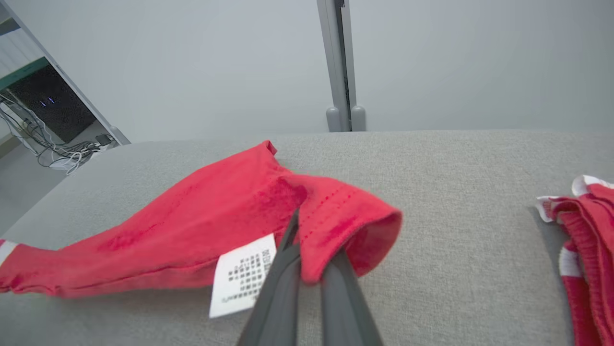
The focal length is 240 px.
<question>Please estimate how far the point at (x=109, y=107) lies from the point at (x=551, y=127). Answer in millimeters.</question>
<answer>Approx. 1439 mm.</answer>
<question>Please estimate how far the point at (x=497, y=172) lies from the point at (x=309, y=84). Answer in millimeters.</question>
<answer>Approx. 517 mm.</answer>
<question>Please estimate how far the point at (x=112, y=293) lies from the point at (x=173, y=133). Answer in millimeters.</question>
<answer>Approx. 837 mm.</answer>
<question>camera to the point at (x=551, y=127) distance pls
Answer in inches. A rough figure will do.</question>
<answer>Approx. 22 in.</answer>
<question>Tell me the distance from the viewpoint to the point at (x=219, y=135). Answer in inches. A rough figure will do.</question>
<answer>Approx. 35 in.</answer>
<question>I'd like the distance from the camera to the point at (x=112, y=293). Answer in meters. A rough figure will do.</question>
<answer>Approx. 0.24 m.</answer>
